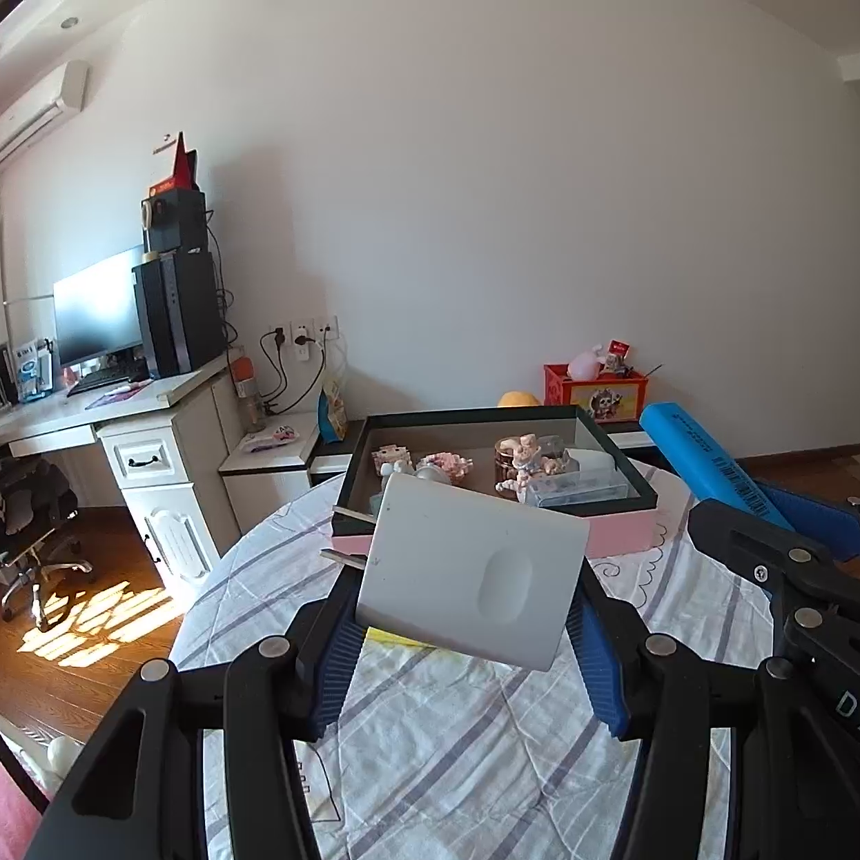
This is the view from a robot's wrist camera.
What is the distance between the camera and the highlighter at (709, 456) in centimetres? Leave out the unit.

13.6

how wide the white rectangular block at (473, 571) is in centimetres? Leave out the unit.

4.9

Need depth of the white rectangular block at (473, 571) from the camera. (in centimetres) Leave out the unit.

9.5

